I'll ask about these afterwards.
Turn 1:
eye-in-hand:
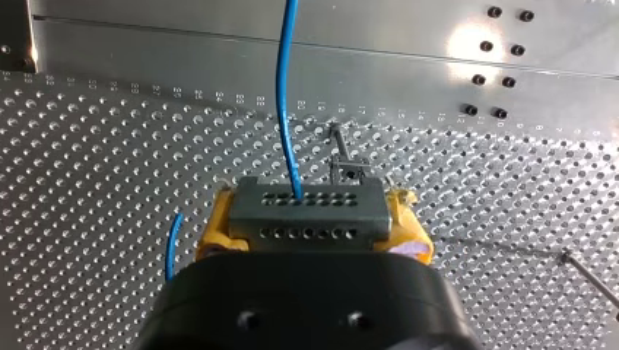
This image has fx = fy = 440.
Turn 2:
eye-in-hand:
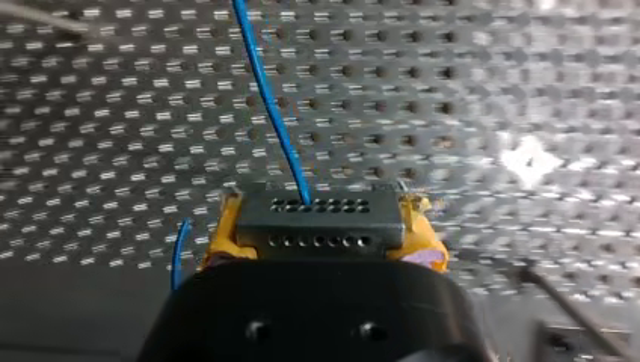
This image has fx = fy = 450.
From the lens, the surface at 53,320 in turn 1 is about 0.548 metres away.
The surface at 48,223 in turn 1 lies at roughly 0.501 metres from the camera.
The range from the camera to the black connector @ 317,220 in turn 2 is 0.118 metres.
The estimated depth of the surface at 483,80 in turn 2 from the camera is 0.278 metres.
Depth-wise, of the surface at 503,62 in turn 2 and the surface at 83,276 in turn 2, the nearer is the surface at 503,62 in turn 2.
